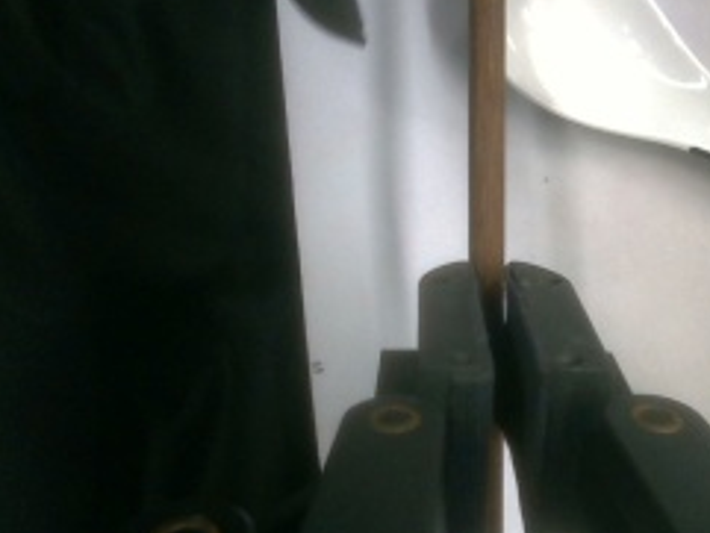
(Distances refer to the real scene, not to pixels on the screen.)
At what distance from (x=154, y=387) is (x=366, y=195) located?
0.10 meters

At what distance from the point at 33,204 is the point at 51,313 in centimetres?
3.5

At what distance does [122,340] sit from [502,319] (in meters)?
0.15

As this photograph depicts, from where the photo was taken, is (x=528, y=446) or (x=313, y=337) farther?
(x=313, y=337)

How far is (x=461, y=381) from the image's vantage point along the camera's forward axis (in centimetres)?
7.1

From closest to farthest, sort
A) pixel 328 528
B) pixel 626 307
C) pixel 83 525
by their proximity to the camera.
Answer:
pixel 328 528
pixel 626 307
pixel 83 525

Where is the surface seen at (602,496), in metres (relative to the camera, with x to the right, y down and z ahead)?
(0.026, 0.024, 0.064)

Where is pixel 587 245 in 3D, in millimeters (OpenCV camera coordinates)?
(58, -5, 155)

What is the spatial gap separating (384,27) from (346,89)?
0.76 inches

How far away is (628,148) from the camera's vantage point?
15.7 cm

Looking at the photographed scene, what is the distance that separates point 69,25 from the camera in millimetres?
218

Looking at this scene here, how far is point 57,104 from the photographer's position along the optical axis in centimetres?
21.2

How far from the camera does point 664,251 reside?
6.05 inches

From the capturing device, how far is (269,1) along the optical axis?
170 mm

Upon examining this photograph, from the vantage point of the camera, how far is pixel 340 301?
0.16 meters

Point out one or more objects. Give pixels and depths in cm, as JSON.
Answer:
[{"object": "thin brown chopstick", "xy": [487, 95], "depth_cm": 8.9}]

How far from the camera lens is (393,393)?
75 millimetres
